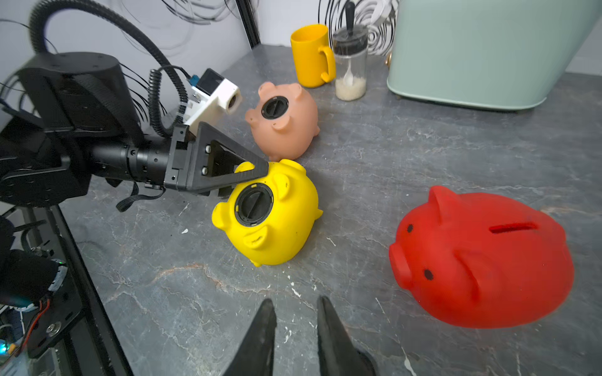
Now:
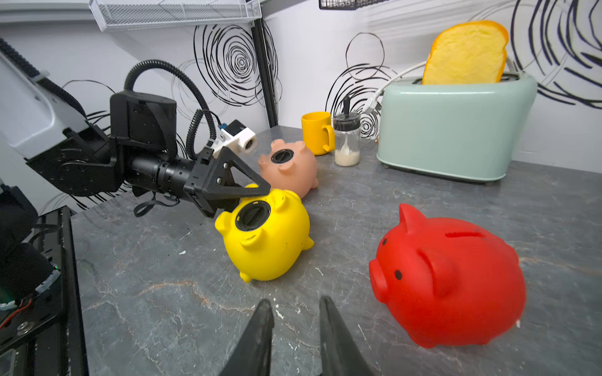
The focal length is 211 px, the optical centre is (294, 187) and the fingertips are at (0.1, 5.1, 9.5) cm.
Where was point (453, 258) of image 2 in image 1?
[498, 262]
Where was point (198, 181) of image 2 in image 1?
[179, 174]
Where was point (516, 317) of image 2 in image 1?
[555, 306]
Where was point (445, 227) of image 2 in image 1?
[488, 217]
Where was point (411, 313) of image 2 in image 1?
[441, 309]
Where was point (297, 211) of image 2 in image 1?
[304, 193]
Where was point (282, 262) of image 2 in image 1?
[293, 246]
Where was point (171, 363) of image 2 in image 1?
[201, 349]
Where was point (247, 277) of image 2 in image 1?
[258, 264]
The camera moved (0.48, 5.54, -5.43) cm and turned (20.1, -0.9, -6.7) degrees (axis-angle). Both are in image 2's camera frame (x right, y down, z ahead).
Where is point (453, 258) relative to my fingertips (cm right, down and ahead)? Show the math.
In image 1: (498, 262)
Lens distortion: small
Without the rotation = (498, 262) rotated by (-20.1, 0.9, 6.7) degrees = (540, 398)
Disparity in y = 398 − 258 = 140 px
Pixels from centre = 398 − 187 = 211 px
Depth = (focal length × move down − pixels from centre × move ahead) / disparity = (211 × 5.54 − 211 × (-5.43)) / 140 = (1168.94 − (-1145.73)) / 140 = 2314.67 / 140 = 16.5 cm
Right of the camera ≈ 12.5 cm
Down from the camera ≈ 5.2 cm
Offset = (right, down, depth) − fingertips = (12.5, 5.2, 16.5) − (0.1, 5.1, 9.5) = (12.4, 0.1, 7.0) cm
Would closing now pinch that exact spot? no
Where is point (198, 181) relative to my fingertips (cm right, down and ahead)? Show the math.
In image 1: (179, 174)
Lens distortion: small
Without the rotation = (179, 174) rotated by (-20.1, 0.9, 6.7) degrees = (178, 236)
Disparity in y = 236 − 181 = 55 px
Pixels from centre = 236 − 187 = 49 px
Depth = (focal length × move down − pixels from centre × move ahead) / disparity = (211 × 5.54 − 49 × (-5.43)) / 55 = (1168.94 − (-266.07)) / 55 = 1435.01 / 55 = 26.1 cm
Right of the camera = (x − centre x) × depth / focal length = (198 − 294) × 26.1 / 211 = -11.9 cm
Down from the camera = (y − centre y) × depth / focal length = (181 − 187) × 26.1 / 211 = -0.7 cm
Offset = (right, down, depth) − fingertips = (-11.9, -0.7, 26.1) − (0.1, 5.1, 9.5) = (-12.0, -5.8, 16.6) cm
Would closing now pinch that exact spot? no
